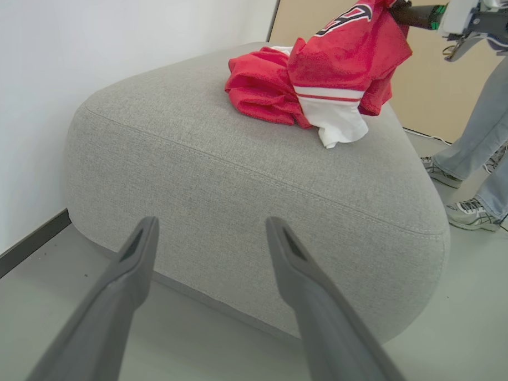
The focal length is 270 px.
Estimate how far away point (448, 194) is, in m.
1.073
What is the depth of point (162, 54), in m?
0.682
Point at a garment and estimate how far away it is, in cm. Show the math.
Pixel: (325, 75)
Opposite edges: (312, 37), (360, 137)
Apparent size = √((360 - 312)² + (137 - 37)²) = 111 px
Physical size ≈ 12.8 cm
Distance from the camera = focal length × physical size / apparent size = 270 × 12.8 / 111 = 31.1 cm
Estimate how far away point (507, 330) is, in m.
0.583
